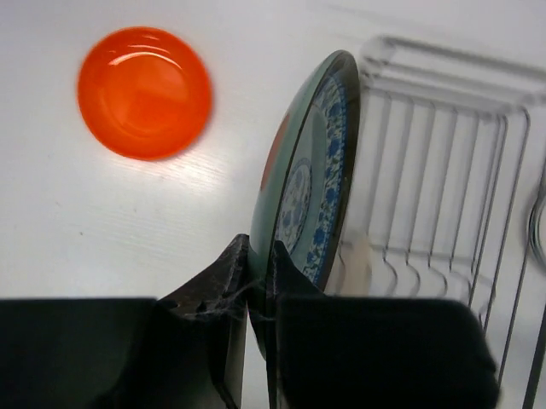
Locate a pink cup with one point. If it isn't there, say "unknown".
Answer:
unknown
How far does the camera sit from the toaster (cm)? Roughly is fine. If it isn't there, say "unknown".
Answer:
unknown
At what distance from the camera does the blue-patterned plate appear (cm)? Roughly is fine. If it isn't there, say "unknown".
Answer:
about 22 cm
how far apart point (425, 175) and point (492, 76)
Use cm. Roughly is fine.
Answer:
about 17 cm
